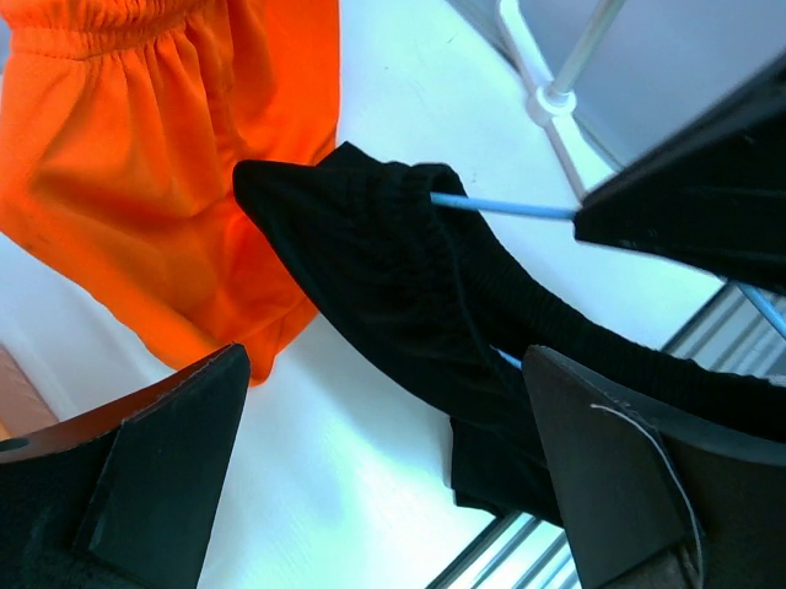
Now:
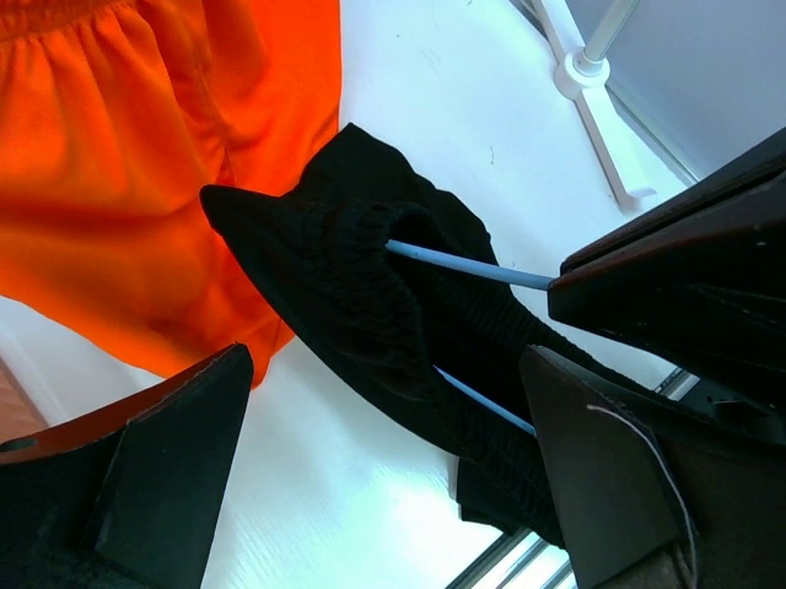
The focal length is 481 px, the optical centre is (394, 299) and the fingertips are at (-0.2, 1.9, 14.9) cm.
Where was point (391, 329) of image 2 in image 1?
[427, 273]
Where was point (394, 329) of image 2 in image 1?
[431, 272]
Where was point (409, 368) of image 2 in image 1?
[436, 319]
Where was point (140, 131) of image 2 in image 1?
[180, 138]
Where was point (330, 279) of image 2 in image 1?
[369, 233]
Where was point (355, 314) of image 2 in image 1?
[388, 268]
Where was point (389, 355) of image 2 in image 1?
[417, 307]
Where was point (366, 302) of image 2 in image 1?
[403, 252]
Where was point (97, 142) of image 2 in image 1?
[150, 145]
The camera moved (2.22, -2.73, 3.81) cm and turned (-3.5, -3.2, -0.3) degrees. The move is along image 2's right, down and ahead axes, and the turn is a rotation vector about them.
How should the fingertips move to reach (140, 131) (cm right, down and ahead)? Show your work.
Match in image 1: (180, 138)
Lens distortion: small
With the camera's turn undone = (180, 138) rotated by (3.5, 3.2, 0.3) degrees = (208, 108)
Parallax in x = 208 - 140 = 68 px
Pixels from centre = 208 - 394 = -186 px
Depth = (focal length * move right - pixels from centre * move ahead) / parallax = (481 * 2.22 - (-186) * 3.81) / 68 = (1067.82 - (-708.66)) / 68 = 1776.48 / 68 = 26.1 cm
Right of the camera ≈ -13.9 cm
Down from the camera ≈ -9.2 cm
Offset = (right, down, depth) - fingertips = (-13.9, -9.2, 26.1) - (-0.2, 1.9, 14.9) = (-13.7, -11.1, 11.2) cm
Would closing now pinch that exact spot? no
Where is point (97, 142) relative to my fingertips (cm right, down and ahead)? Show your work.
Match in image 1: (150, 145)
Lens distortion: small
With the camera's turn undone = (150, 145) rotated by (3.5, 3.2, 0.3) degrees = (179, 115)
Parallax in x = 179 - 97 = 82 px
Pixels from centre = 179 - 394 = -215 px
Depth = (focal length * move right - pixels from centre * move ahead) / parallax = (481 * 2.22 - (-215) * 3.81) / 82 = (1067.82 - (-819.15)) / 82 = 1886.97 / 82 = 23.0 cm
Right of the camera ≈ -14.4 cm
Down from the camera ≈ -7.6 cm
Offset = (right, down, depth) - fingertips = (-14.4, -7.6, 23.0) - (-0.2, 1.9, 14.9) = (-14.2, -9.5, 8.1) cm
Would closing now pinch that exact spot? no
